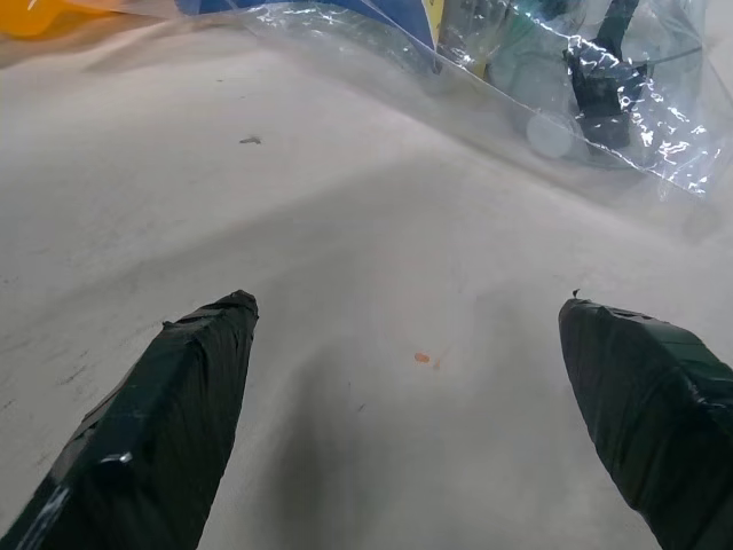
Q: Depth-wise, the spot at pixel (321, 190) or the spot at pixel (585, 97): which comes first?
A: spot at pixel (321, 190)
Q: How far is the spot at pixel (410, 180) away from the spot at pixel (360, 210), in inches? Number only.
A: 1.1
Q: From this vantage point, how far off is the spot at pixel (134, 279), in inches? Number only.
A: 5.5
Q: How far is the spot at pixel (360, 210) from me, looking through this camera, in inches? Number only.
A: 6.6
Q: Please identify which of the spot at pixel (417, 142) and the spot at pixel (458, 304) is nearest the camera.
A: spot at pixel (458, 304)
